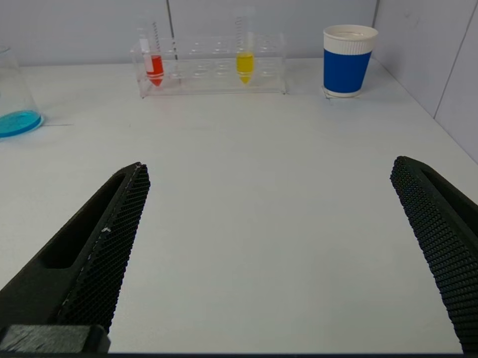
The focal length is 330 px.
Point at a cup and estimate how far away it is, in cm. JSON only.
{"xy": [348, 43], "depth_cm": 44.3}
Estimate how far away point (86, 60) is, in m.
0.676
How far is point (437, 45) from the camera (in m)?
0.430
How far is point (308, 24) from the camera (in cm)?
63.7
